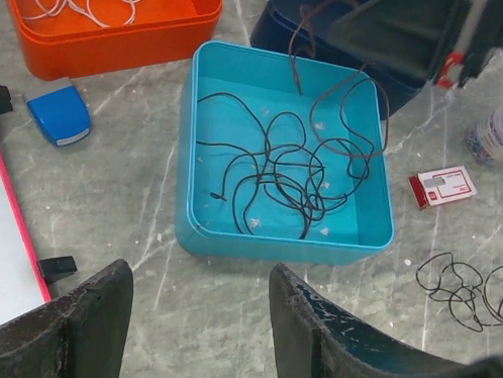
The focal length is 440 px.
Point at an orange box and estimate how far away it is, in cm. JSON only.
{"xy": [72, 50], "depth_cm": 36.7}
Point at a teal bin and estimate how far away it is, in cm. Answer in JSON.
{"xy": [244, 71], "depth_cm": 42.9}
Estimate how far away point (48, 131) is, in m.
0.362
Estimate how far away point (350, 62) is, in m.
0.435
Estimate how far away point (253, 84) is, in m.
0.449
